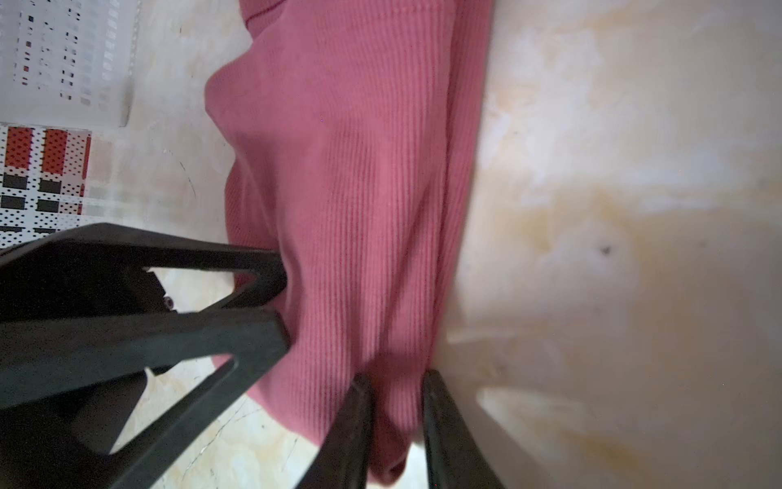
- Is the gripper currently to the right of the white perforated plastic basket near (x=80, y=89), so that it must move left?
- Yes.
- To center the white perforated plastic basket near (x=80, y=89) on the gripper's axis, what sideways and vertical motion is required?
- Move the gripper 32.1 cm to the left and 8.9 cm up.
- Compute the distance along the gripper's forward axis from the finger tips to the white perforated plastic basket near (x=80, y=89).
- 25.7 cm more.
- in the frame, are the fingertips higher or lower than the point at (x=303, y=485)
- The fingertips are higher in the frame.
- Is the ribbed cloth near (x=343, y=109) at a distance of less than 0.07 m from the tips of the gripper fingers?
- No.
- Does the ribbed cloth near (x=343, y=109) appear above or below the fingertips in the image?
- The ribbed cloth near (x=343, y=109) appears above the fingertips in the image.
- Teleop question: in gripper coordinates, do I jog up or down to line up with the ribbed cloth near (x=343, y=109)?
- For pointing at the ribbed cloth near (x=343, y=109), the required vertical shift in the gripper's own frame is up.
